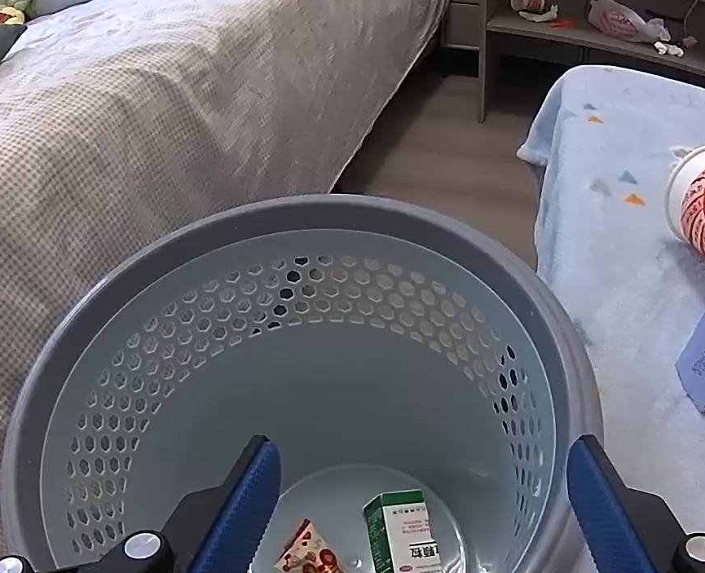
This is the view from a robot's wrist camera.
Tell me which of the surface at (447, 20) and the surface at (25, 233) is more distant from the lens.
the surface at (447, 20)
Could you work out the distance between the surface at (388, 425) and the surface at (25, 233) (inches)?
13.4 in
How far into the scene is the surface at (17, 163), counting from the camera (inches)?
13.9 in
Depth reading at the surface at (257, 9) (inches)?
24.3 in
